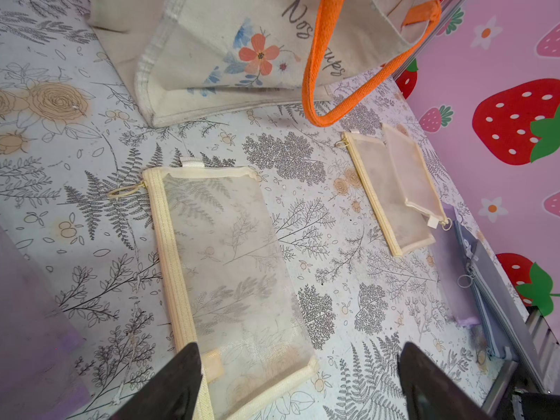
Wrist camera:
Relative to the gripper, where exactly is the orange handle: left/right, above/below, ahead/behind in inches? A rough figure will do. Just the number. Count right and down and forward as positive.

+5, -6, +10

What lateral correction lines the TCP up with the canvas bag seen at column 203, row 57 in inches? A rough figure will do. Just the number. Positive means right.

-4

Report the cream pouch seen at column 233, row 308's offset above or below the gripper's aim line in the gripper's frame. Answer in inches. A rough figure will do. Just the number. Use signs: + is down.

+3

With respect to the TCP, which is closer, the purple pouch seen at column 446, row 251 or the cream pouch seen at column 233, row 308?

cream pouch

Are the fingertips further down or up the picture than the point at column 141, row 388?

Up.

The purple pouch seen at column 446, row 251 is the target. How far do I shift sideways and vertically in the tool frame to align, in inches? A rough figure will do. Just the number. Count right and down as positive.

+11, +6

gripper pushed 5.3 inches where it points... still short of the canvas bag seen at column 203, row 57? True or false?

True.

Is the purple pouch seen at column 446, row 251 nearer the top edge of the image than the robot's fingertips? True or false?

True.

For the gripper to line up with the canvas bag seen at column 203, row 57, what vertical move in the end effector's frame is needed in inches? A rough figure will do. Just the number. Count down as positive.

-5

